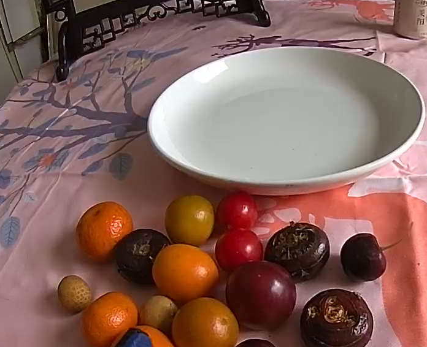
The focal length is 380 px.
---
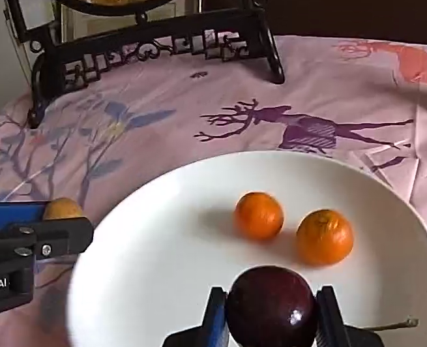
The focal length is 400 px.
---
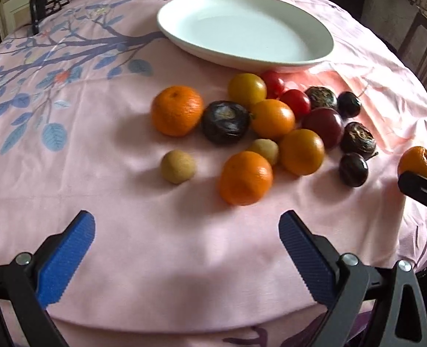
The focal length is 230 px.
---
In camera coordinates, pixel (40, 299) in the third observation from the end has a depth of 255 mm.
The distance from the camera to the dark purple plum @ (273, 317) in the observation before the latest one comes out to 108 mm.
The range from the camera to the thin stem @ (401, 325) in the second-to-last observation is 214 mm.
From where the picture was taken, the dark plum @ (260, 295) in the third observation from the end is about 192 mm away.
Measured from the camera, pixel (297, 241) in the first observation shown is 220 mm away.
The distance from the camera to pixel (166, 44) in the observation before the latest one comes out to 591 mm.
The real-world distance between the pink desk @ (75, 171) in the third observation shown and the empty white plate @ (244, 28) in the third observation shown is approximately 299 mm.
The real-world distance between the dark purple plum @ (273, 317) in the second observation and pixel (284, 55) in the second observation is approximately 566 mm.
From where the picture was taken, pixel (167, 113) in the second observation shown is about 502 mm away.
